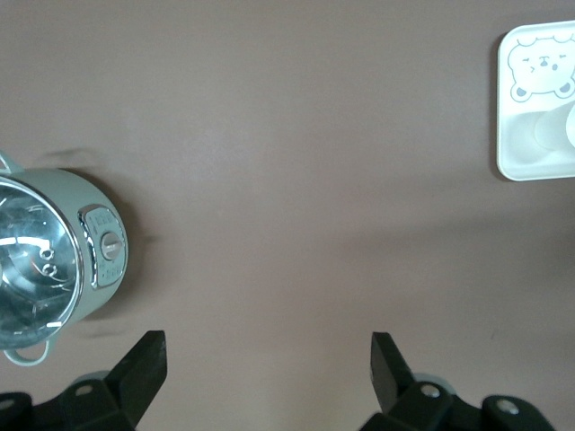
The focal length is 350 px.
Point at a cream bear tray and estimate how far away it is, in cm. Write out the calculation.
Pixel: (535, 83)
Edges: (535, 25), (535, 179)
Apparent span = 179 - 25 = 154 px
Real span ≈ 22.0 cm
Distance from the camera = focal length · real span / apparent span = 350 · 22.0 / 154 = 50.0 cm
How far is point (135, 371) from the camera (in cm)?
12.2
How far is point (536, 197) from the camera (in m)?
0.539
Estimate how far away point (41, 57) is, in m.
0.545
